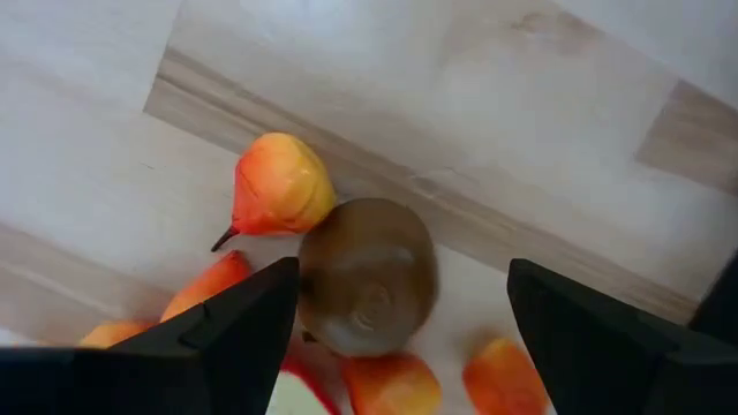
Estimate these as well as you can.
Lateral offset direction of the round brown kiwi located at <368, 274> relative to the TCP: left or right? With respect to the fingers, the round brown kiwi located at <368, 274> is located on the left.
